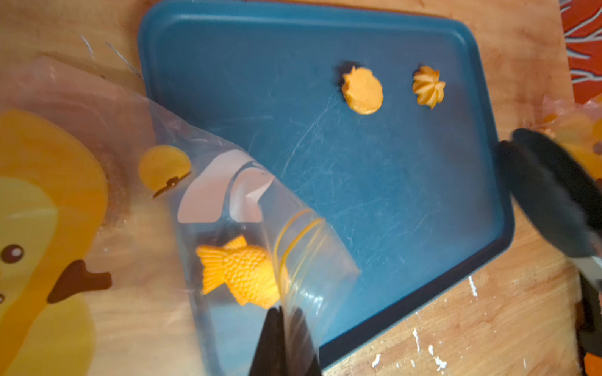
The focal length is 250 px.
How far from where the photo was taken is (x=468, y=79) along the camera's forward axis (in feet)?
1.095

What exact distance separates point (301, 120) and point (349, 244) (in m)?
0.109

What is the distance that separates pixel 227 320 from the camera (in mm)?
178

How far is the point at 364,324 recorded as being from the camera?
0.759 ft

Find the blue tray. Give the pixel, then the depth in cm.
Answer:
(393, 192), 25.7 cm

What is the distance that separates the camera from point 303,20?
220 millimetres

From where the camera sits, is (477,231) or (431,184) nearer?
(431,184)

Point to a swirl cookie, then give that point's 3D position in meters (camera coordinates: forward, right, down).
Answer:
(429,86), at (0.275, 0.135, -0.102)

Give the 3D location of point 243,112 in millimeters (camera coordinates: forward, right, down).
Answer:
(190, -44, -55)

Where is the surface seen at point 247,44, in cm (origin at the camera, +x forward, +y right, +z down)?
(19.5, -4.3, -10.6)

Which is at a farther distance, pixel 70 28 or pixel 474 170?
pixel 474 170

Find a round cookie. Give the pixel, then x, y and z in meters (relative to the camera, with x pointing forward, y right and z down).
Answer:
(362, 90), at (0.226, 0.054, -0.081)

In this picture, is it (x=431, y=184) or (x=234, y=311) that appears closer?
(x=234, y=311)

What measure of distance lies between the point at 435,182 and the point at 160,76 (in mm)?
277

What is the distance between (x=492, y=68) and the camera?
37.1 cm

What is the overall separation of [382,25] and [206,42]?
187mm

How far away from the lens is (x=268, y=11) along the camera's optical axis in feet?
0.658

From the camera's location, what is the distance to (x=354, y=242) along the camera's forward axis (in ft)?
0.759

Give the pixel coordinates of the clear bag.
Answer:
(196, 213)

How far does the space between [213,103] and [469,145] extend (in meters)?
0.306

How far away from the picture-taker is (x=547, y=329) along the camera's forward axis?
38.2cm
